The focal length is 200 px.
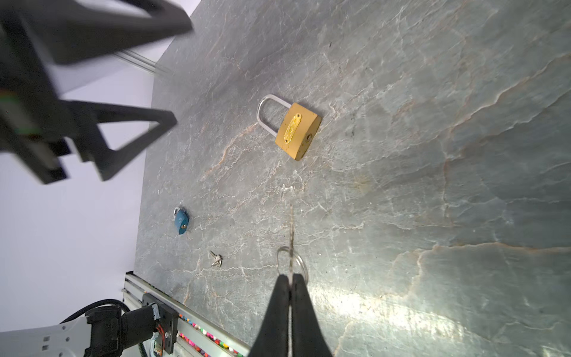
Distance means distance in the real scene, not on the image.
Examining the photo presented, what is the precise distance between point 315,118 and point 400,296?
18.0cm

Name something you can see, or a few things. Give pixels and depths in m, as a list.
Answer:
- small blue padlock [181,221]: 0.424 m
- key [291,228]: 0.242 m

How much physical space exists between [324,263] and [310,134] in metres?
0.137

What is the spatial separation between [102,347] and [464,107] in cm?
59.1

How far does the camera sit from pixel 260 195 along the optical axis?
29.6 centimetres

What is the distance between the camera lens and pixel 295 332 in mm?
62

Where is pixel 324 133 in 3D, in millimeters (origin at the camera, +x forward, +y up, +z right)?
(238, 43, 42)

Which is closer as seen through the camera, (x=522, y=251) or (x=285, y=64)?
(x=522, y=251)

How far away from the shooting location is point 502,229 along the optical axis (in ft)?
0.447

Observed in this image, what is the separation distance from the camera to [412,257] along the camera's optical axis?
0.548 feet

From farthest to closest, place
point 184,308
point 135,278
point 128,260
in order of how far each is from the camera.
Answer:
point 128,260 → point 135,278 → point 184,308

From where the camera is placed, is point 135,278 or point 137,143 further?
point 135,278

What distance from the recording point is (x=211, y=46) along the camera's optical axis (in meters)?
0.470

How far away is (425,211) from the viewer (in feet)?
0.542

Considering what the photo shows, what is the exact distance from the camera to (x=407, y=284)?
0.546 feet

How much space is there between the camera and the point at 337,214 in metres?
0.214

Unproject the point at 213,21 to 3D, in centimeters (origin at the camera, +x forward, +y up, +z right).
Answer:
(47.8, 33.6, -18.1)

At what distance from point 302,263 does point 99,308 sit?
16.06 inches
